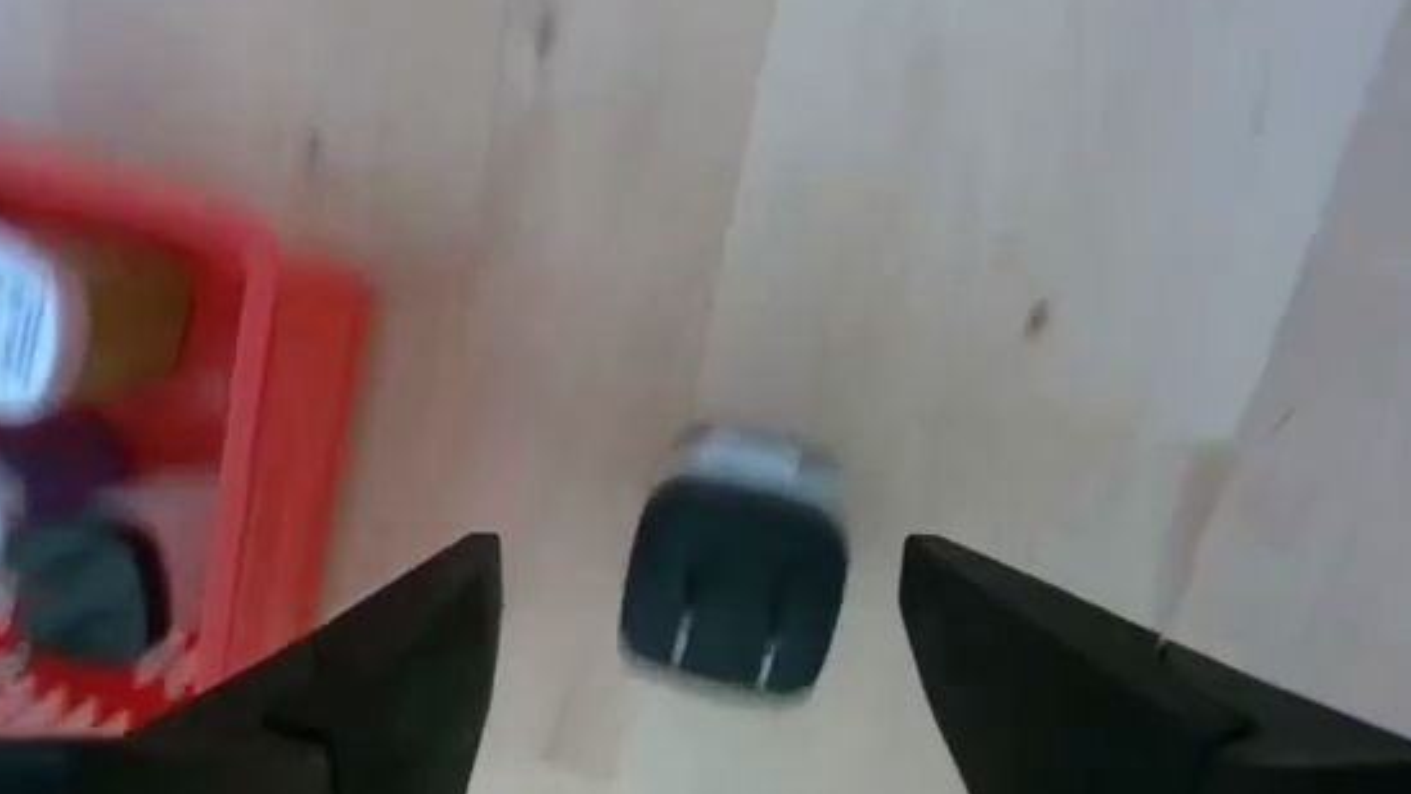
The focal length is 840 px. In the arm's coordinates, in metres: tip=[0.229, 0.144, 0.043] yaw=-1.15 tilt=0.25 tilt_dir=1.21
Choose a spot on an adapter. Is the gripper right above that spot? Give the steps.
Adapter: pixel (733, 587)
Spot straight below the gripper: (706, 541)
Offset right in the picture ≈ 0.004 m
Offset up in the picture ≈ -0.006 m
Picture right, in the arm's axes = (cos(yaw), sin(yaw)) = (cos(-1.15), sin(-1.15)) = (0.408, -0.913)
Picture up, in the arm's axes = (-sin(yaw), cos(yaw)) = (0.913, 0.408)
Move = offset right · picture right + offset up · picture up = 0.004 · (0.408, -0.913) + (-0.006) · (0.913, 0.408) = (-0.004, -0.006) m
New position = tip + move = (0.229, 0.144) + (-0.004, -0.006) = (0.225, 0.138) m
Length of the move = √((-0.004)² + (-0.006)²) = 0.007 m
Lined up (within 0.02 m)? 0.007 < 0.02, so yes
